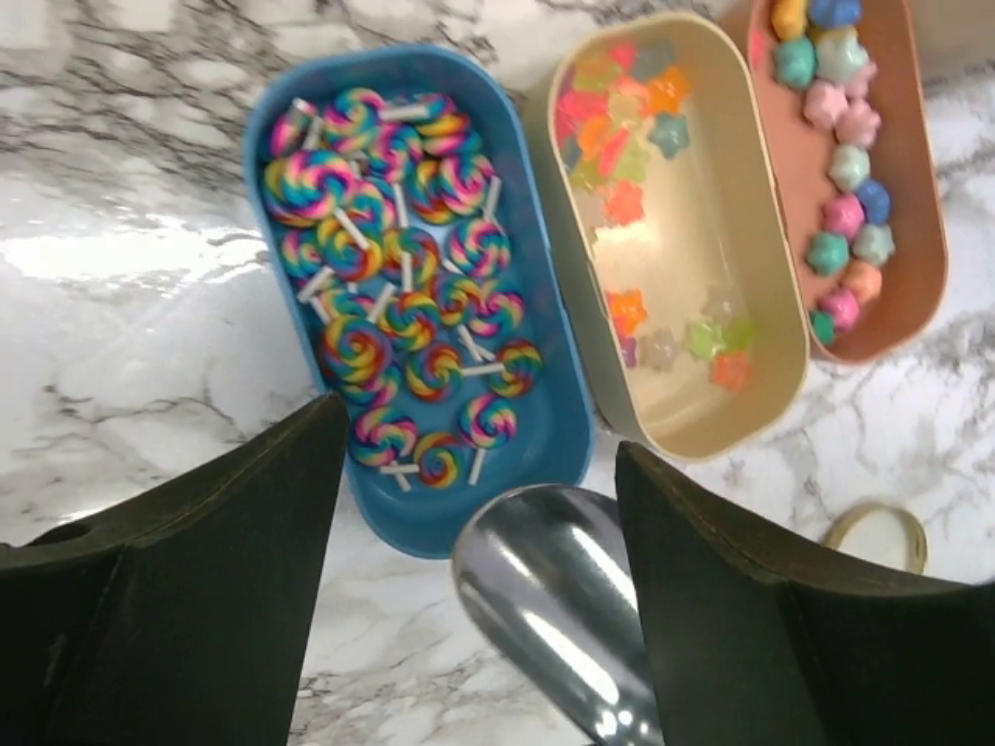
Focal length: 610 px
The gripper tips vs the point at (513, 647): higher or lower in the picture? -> Higher.
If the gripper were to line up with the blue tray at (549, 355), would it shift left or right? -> Right.
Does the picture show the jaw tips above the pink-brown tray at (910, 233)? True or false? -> False.
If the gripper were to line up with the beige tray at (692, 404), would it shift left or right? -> Right.
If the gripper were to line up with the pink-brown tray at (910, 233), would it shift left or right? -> Right.
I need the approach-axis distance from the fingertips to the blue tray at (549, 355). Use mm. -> 101 millimetres.
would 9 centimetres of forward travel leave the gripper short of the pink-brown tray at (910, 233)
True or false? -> True.
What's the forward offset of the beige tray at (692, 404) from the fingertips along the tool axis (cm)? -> 11.3 centimetres.
